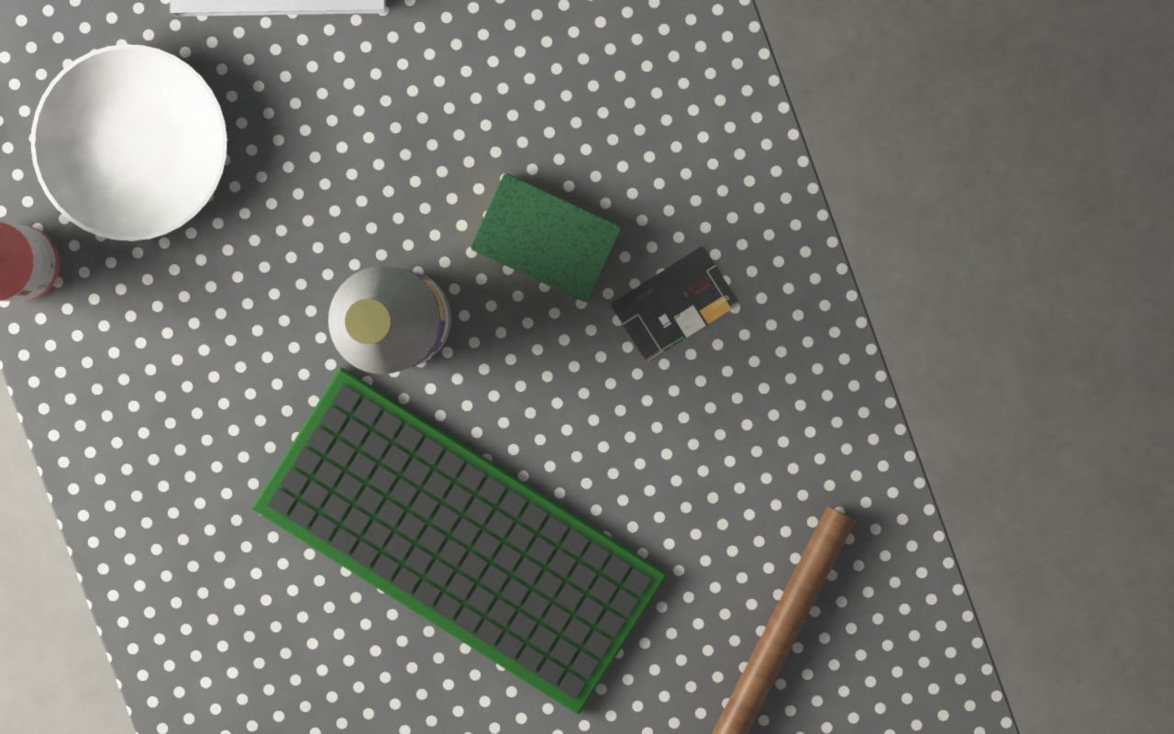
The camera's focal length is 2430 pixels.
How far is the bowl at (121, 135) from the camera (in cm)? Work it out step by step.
Real span: about 14.8 cm
Opposite edges: (59, 73), (197, 211)
Apparent span = sqrt((197 - 59)^2 + (211 - 73)^2) = 195 px
Depth = focal length * real span / apparent span = 2430 * 14.8 / 195 = 184.4 cm
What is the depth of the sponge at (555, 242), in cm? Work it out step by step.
Real span: about 9.9 cm
Opposite edges: (487, 210), (604, 265)
Apparent span = sqrt((604 - 487)^2 + (265 - 210)^2) = 129 px
Depth = focal length * real span / apparent span = 2430 * 9.9 / 129 = 186.5 cm
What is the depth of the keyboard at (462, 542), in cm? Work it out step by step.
Real span: about 29.9 cm
Opposite edges: (296, 437), (623, 644)
Apparent span = sqrt((623 - 296)^2 + (644 - 437)^2) = 387 px
Depth = focal length * real span / apparent span = 2430 * 29.9 / 387 = 187.7 cm
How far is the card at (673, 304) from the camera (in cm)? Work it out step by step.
Real span: about 8.5 cm
Opposite edges: (629, 333), (721, 274)
Apparent span = sqrt((721 - 629)^2 + (333 - 274)^2) = 109 px
Depth = focal length * real span / apparent span = 2430 * 8.5 / 109 = 189.5 cm
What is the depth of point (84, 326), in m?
1.894
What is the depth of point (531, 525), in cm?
188.1
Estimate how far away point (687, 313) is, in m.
1.892
